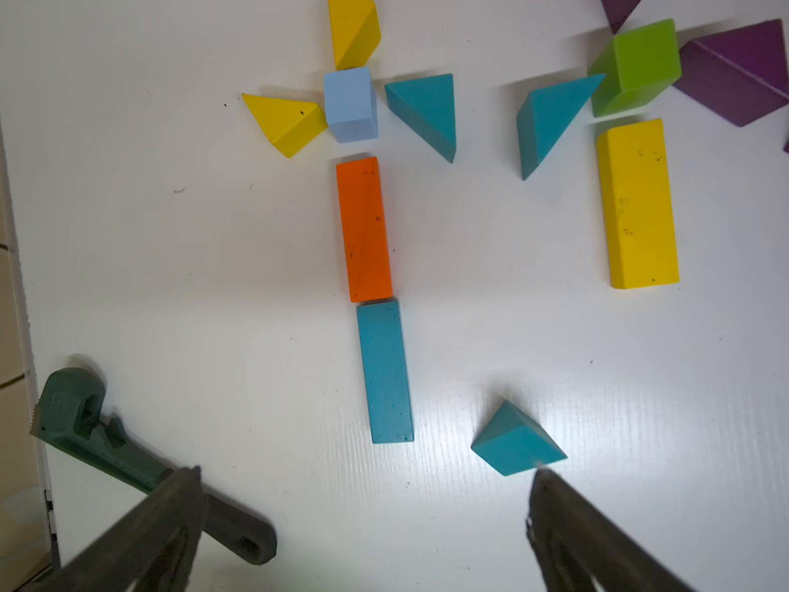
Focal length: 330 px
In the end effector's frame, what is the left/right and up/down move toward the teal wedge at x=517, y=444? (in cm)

You'd move 9.1 cm to the right and 7.5 cm down.

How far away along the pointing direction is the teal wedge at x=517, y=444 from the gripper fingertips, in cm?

7.8 cm more.

